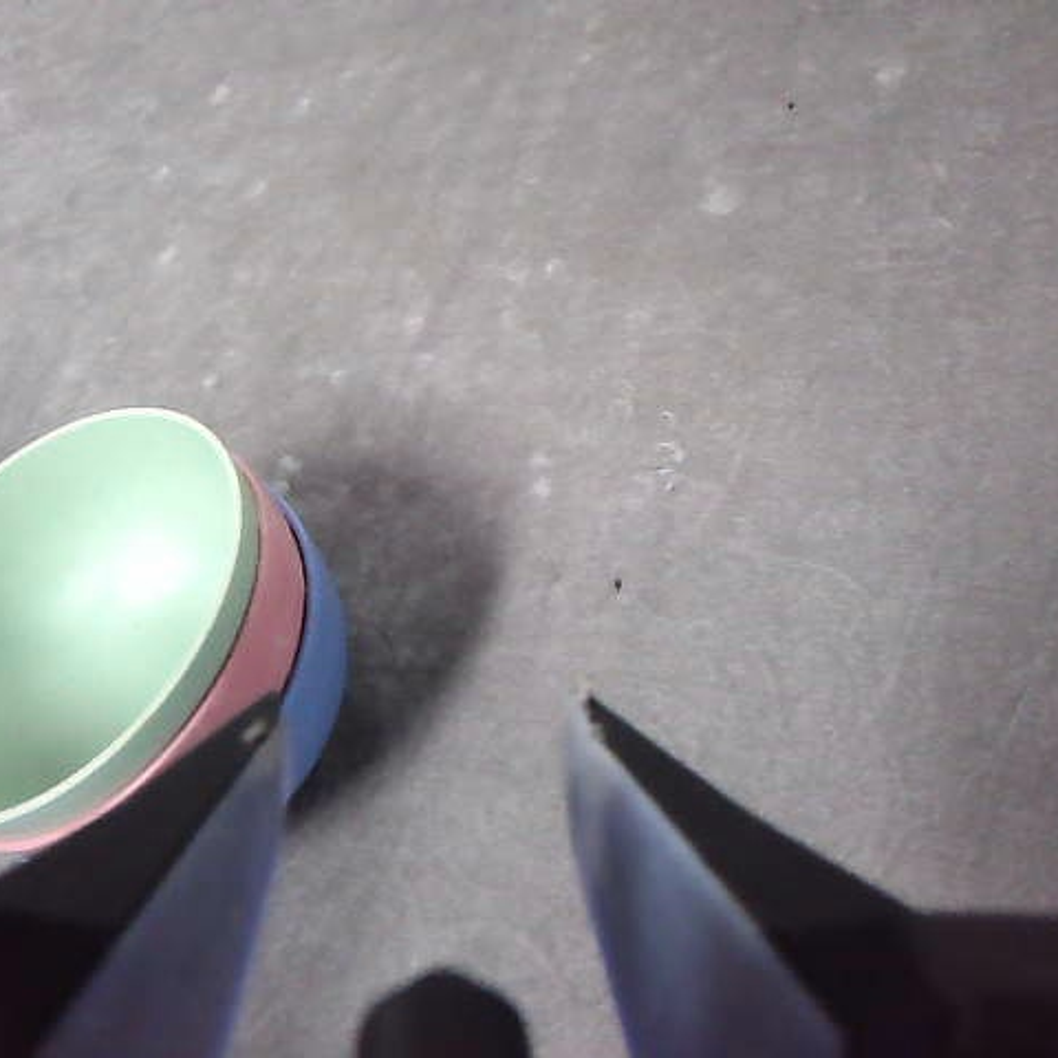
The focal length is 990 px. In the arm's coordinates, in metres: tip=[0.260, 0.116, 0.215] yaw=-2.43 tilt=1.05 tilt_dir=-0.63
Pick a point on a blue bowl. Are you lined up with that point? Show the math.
Blue bowl: pixel (314, 688)
Where the gripper would land if lowered straight down: (683, 1009)
Error right in the image ~ -0.095 m
Error up in the image ~ 0.089 m
Image right, in the arm's axes = (cos(yaw), sin(yaw)) = (cos(-2.43), sin(-2.43)) = (-0.757, -0.653)
Image up, in the arm's axes = (-sin(yaw), cos(yaw)) = (0.653, -0.757)
Move = error right * image right + error up * image up = -0.095 * (-0.757, -0.653) + 0.089 * (0.653, -0.757) = (0.130, -0.005) m
Target = tip + move = (0.260, 0.116) + (0.130, -0.005) = (0.390, 0.111) m
Length of the move = sqrt(0.130**2 + (-0.005)**2) = 0.130 m
Lined up (within 0.02 m)? 0.130 >= 0.02, so no
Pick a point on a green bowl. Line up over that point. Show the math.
Green bowl: pixel (60, 622)
Where the gripper would land if lowered straight down: (683, 1009)
Error right in the image ~ -0.212 m
Error up in the image ~ 0.142 m
Image right, in the arm's axes = (cos(yaw), sin(yaw)) = (cos(-2.43), sin(-2.43)) = (-0.757, -0.653)
Image up, in the arm's axes = (-sin(yaw), cos(yaw)) = (0.653, -0.757)
Move = error right * image right + error up * image up = -0.212 * (-0.757, -0.653) + 0.142 * (0.653, -0.757) = (0.253, 0.031) m
Target = tip + move = (0.260, 0.116) + (0.253, 0.031) = (0.513, 0.147) m
Length of the move = sqrt(0.253**2 + 0.031**2) = 0.255 m
Lined up already (within 0.02 m)? 0.255 >= 0.02, so no
